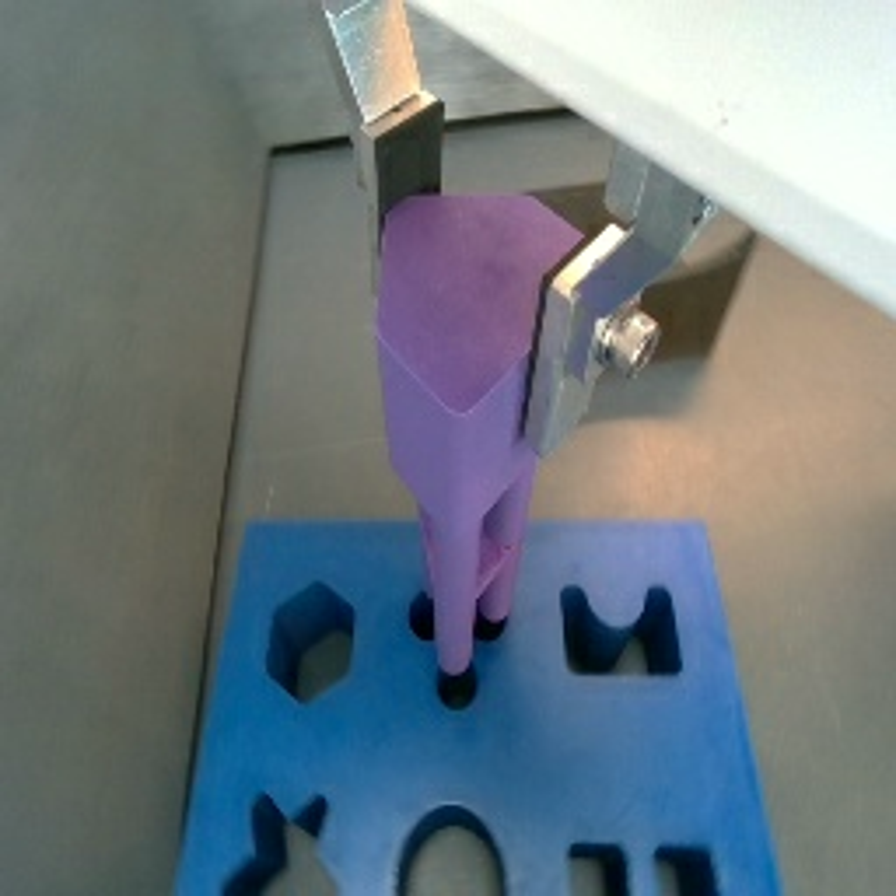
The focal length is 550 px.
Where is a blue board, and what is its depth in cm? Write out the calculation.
Pixel: (561, 750)
Edge pixels: (211, 708), (743, 708)
Size in pixels = 743 − 211 = 532 px
Real size ≈ 22.9 cm
Distance = focal length × real size ÷ size in pixels = 550 × 22.9 ÷ 532 = 23.7 cm
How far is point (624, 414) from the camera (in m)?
0.36
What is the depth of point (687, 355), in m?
0.37
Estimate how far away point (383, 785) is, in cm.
22.4
